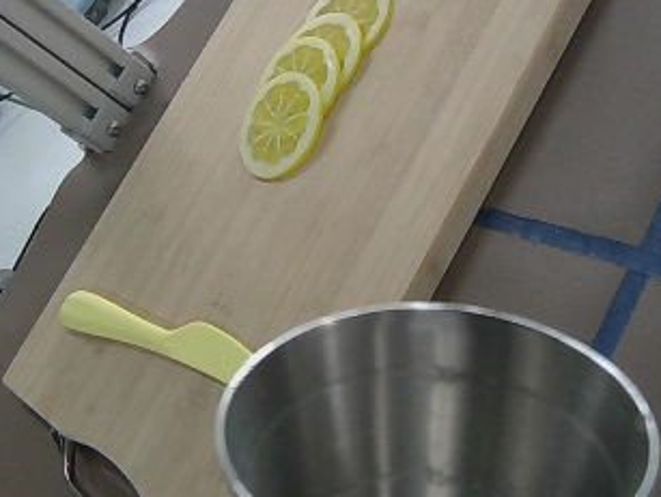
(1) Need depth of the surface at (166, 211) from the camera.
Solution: 56.0 centimeters, roughly.
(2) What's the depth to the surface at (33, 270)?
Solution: I'd say 63.4 centimeters.
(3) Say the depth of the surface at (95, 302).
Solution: Roughly 55.0 centimeters from the viewpoint.
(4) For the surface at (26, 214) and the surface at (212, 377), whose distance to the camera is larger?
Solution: Farther: the surface at (26, 214)
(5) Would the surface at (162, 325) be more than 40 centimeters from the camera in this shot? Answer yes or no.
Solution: yes
